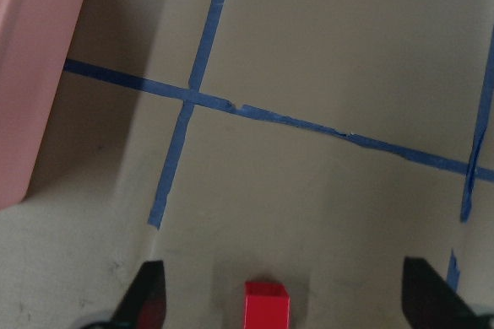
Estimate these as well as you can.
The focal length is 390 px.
How far forward is the red block seen at 266,299, measured from the fingertips along where the gripper points? I need it in cm. Round it. Leave out the unit.
10

sideways + vertical offset from gripper axis to the red block seen at 266,299
I need it in cm. Round it. Leave out the unit. Use signs: + is right and down.
(0, 7)

